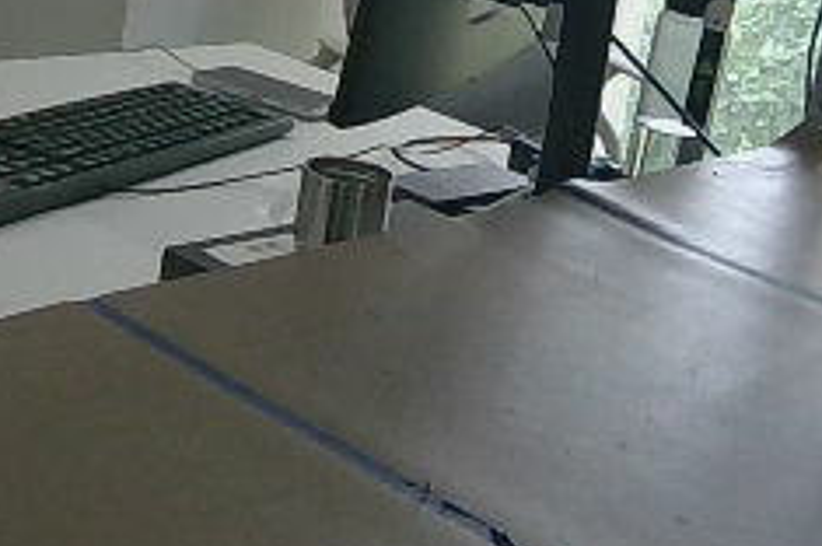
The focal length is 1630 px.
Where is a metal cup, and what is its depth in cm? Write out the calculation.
Position in the image: (341, 190)
Opposite edges: (298, 198), (384, 210)
Span in the image = √((384 − 298)² + (210 − 198)²) = 87 px
Real span ≈ 5.4 cm
Depth = focal length × real span ÷ span in the image = 1630 × 5.4 ÷ 87 = 101.2 cm
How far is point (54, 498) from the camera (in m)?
0.608
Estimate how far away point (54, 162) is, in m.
1.256
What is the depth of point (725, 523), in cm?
68.4
